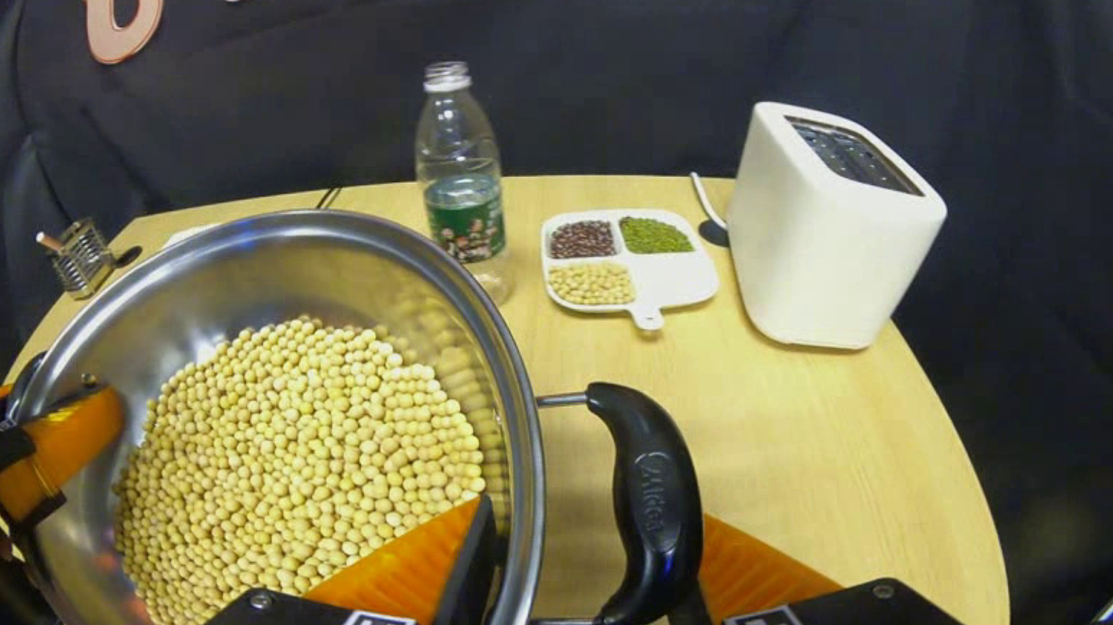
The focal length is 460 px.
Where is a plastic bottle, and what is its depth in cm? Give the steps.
Position in the image: (460, 178)
Edge pixels: (421, 187), (500, 179)
Span in pixels = √((500 − 421)² + (187 − 179)²) = 79 px
True span ≈ 5.4 cm
Distance from the camera = focal length × true span ÷ span in pixels = 460 × 5.4 ÷ 79 = 31.4 cm
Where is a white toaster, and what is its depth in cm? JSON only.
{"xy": [827, 221], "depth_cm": 25.6}
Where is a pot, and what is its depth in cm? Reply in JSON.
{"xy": [288, 265], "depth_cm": 19.7}
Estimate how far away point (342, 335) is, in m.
0.211
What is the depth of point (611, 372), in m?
0.317
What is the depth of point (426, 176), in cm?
28.6
